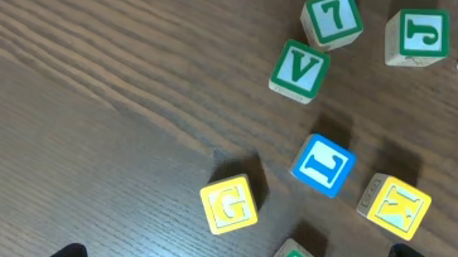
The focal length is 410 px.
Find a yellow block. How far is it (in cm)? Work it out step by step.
Location: (227, 200)
Endpoints: (222, 180), (235, 228)
Apparent size = √((235 - 222)² + (228 - 180)²) = 50 px
Real size ≈ 3.1 cm
Depth = focal length × real size / apparent size = 410 × 3.1 / 50 = 25.4 cm
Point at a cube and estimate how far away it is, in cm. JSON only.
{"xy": [332, 20], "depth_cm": 25.7}
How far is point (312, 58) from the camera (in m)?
0.257
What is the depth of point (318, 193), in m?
0.282
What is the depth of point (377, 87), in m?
0.283
